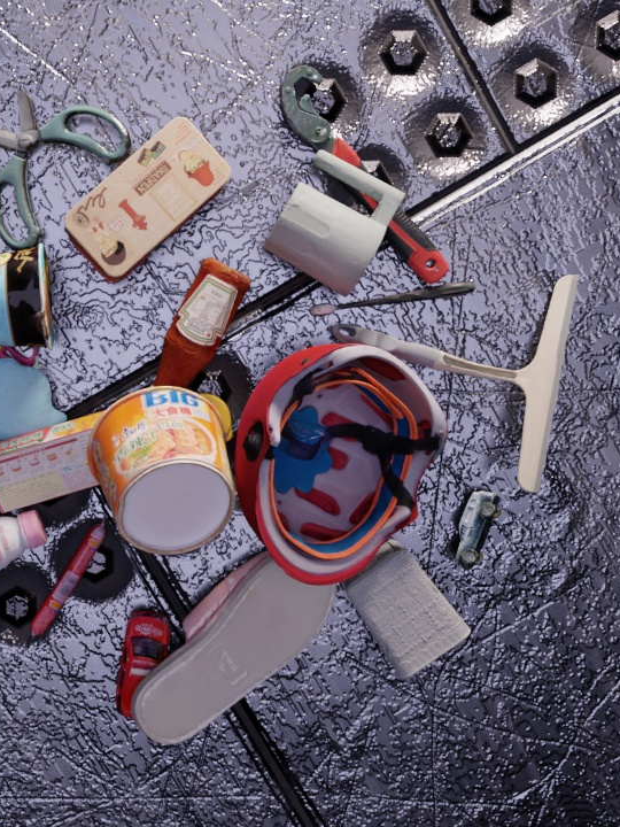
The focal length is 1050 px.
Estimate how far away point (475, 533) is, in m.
1.133
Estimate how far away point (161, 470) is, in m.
1.016
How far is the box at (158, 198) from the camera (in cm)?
109.8
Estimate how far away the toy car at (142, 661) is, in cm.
115.5
